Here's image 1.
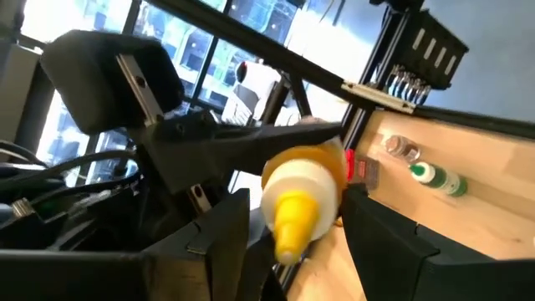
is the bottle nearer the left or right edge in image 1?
right
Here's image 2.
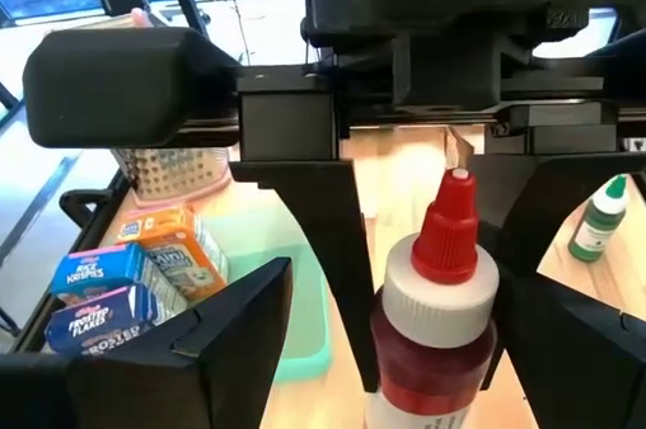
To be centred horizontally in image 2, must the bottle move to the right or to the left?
left
